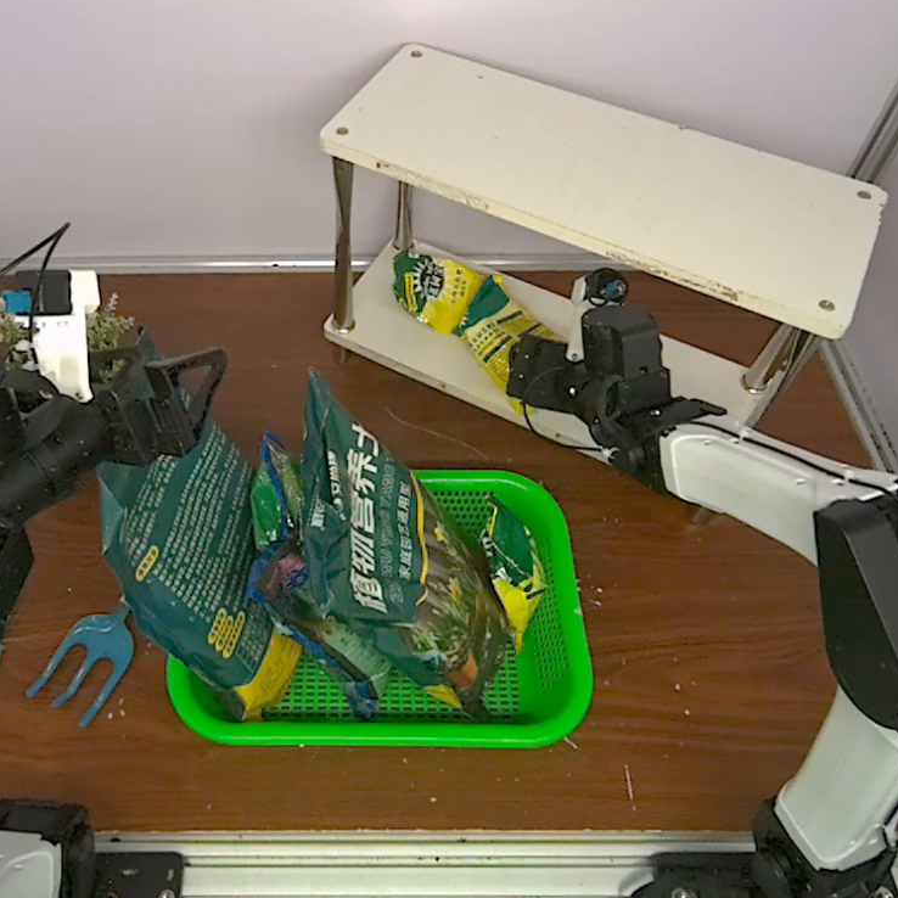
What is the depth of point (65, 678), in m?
0.88
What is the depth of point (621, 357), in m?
0.74
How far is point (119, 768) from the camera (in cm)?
83.7
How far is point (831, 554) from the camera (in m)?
0.51
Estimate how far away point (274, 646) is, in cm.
78.7
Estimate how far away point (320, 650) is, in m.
0.74
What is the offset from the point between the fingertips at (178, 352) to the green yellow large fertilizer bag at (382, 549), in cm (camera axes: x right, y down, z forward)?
16.2, 16.3, 3.1
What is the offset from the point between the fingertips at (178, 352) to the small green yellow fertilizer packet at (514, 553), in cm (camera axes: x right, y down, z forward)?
29.4, 19.3, 14.9
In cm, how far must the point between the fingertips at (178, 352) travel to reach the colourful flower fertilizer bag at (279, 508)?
18.0
